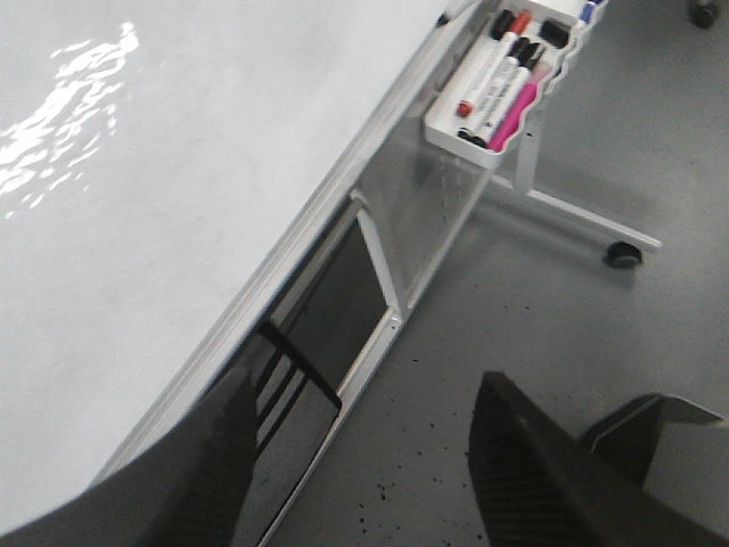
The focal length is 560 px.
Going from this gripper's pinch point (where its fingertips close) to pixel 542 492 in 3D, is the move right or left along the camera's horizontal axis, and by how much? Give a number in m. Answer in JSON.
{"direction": "right", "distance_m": 0.025}

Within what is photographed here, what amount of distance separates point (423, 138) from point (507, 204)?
0.739 m

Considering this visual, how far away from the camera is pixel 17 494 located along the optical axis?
27.0cm

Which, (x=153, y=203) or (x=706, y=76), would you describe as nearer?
(x=153, y=203)

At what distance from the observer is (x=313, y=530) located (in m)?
1.004

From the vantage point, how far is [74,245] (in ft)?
0.909

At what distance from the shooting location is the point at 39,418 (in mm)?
273

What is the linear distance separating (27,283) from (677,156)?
51.64 inches

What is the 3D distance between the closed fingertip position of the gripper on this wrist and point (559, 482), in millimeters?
49

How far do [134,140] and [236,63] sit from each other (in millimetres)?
73

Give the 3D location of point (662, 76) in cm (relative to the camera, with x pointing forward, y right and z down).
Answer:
(134.1, 70.2, -41.1)

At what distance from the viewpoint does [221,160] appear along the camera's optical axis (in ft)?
1.040

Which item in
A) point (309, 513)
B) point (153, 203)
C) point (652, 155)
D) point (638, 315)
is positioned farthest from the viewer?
point (652, 155)

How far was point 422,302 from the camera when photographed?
1176 mm

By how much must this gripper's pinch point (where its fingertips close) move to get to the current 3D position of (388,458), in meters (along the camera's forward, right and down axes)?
(0.926, 0.044, 0.351)

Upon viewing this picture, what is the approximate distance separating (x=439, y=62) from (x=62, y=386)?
1.018ft

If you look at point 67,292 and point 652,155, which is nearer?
point 67,292

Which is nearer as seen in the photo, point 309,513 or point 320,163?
point 320,163

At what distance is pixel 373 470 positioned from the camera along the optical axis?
1036mm

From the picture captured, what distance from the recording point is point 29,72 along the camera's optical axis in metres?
0.260

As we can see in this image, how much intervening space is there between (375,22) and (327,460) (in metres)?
0.877

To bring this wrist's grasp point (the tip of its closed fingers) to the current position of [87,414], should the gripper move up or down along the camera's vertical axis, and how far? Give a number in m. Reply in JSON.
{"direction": "down", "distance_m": 0.049}

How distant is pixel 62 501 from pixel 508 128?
454mm

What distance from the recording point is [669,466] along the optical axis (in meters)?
0.771

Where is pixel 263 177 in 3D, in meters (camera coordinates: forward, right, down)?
(0.333, -0.060, -0.044)

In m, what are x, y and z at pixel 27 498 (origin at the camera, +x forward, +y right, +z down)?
(0.273, -0.163, 0.119)

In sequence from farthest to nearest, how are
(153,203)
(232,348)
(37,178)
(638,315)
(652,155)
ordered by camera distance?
(652,155) → (638,315) → (232,348) → (153,203) → (37,178)
